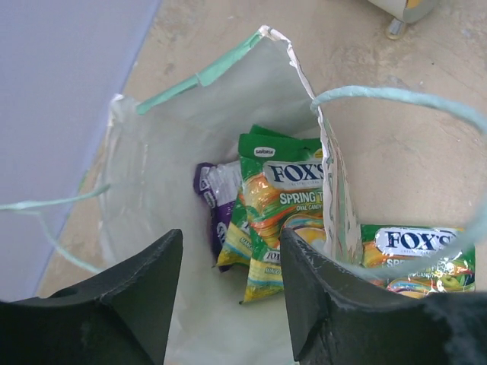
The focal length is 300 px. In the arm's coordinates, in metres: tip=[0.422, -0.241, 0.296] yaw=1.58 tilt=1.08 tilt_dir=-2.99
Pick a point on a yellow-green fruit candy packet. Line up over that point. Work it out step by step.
Yellow-green fruit candy packet: pixel (283, 175)
Where the gripper would land: (271, 244)
Offset right in the picture ≈ 0.014 m
Offset up in the picture ≈ 0.064 m
Picture right, in the arm's axes = (cos(yaw), sin(yaw)) = (cos(1.58), sin(1.58)) = (-0.009, 1.000)
Picture up, in the arm's axes = (-sin(yaw), cos(yaw)) = (-1.000, -0.009)
Move = offset right × picture right + offset up × picture up = 0.014 × (-0.009, 1.000) + 0.064 × (-1.000, -0.009) = (-0.064, 0.013) m
New position = tip + move = (0.422, -0.241) + (-0.064, 0.013) = (0.358, -0.228) m
Distance to move = √((-0.064)² + 0.013²) = 0.065 m
Lined up to begin with (within 0.02 m)? 0.065 ≥ 0.02, so no
